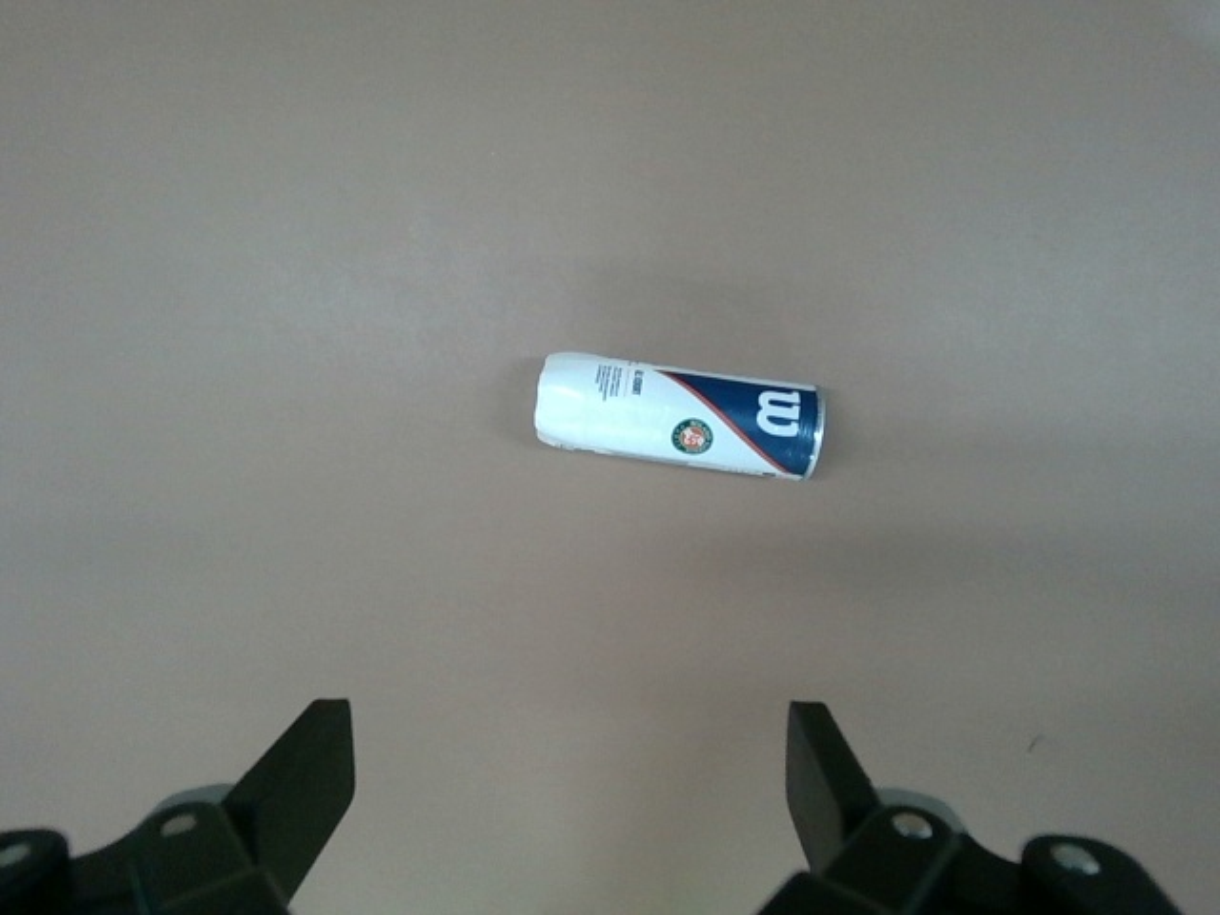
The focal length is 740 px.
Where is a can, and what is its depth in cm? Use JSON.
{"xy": [668, 414], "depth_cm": 53.8}
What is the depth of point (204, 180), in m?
0.592
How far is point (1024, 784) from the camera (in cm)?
64.9
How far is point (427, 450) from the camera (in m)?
0.620
